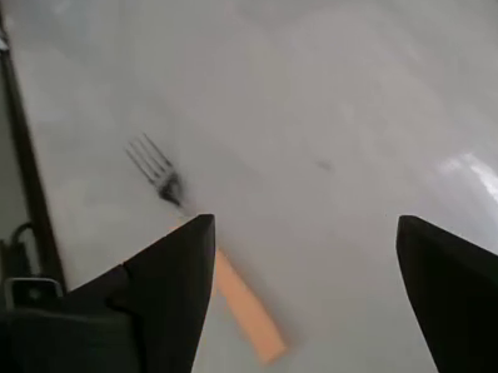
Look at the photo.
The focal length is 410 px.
In the tool frame, what is the left/right and up/down move toward the fork at (250, 316) (inches)? No need to be exact.
left by 1 inch; down by 5 inches
Still short of the fork at (250, 316) after the jaws advance 8.2 inches straight ahead?
no
